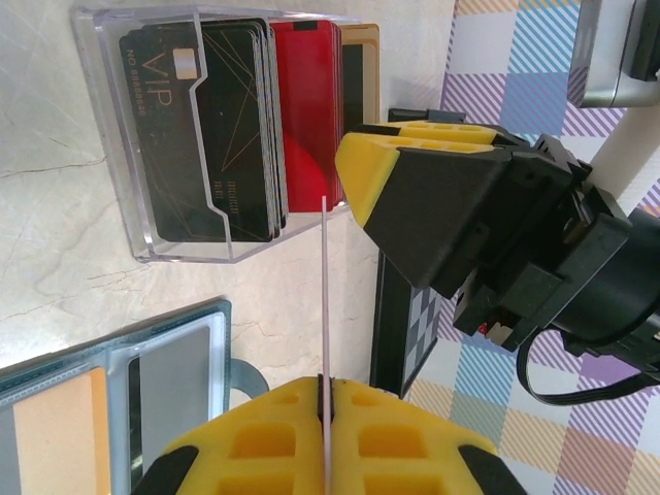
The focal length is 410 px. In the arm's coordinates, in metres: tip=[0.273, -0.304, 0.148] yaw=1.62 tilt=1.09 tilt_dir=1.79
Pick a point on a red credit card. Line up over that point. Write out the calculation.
Red credit card: pixel (307, 48)
Spot straight below the gripper: (18, 296)
Gap right in the picture ≈ 0.105 m
Gap up in the picture ≈ 0.093 m
Picture right, in the arm's axes = (cos(yaw), sin(yaw)) = (cos(1.62), sin(1.62)) = (-0.049, 0.999)
Picture up, in the arm's axes = (-sin(yaw), cos(yaw)) = (-0.999, -0.049)
Move = gap right × picture right + gap up × picture up = 0.105 × (-0.049, 0.999) + 0.093 × (-0.999, -0.049) = (-0.098, 0.100) m
Goal = tip + move = (0.273, -0.304) + (-0.098, 0.100) = (0.175, -0.204) m
Length of the move = √((-0.098)² + 0.100²) = 0.140 m
Lined up to begin with (within 0.02 m)? 0.140 ≥ 0.02, so no
